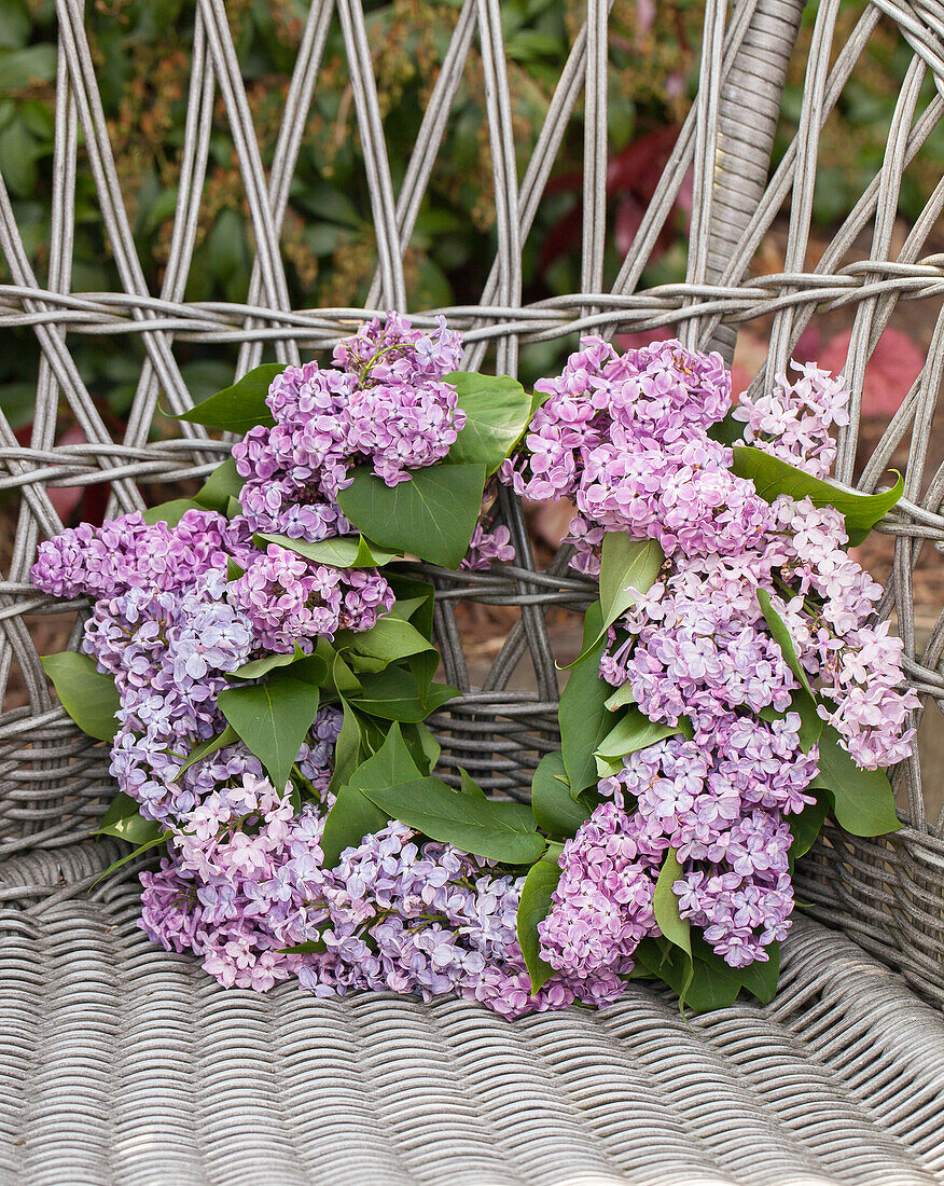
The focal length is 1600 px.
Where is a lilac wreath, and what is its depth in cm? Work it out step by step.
Location: (346, 687)
Edges: (68, 711), (898, 645)
Size in pixels = √((898 - 68)² + (711 - 645)²) = 833 px
Physical size ≈ 40.0 cm
Distance from the camera = focal length × physical size / size in pixels = 1600 × 40.0 / 833 = 76.8 cm
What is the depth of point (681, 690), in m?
0.740
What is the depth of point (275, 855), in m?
0.766
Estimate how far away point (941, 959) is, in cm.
76.8
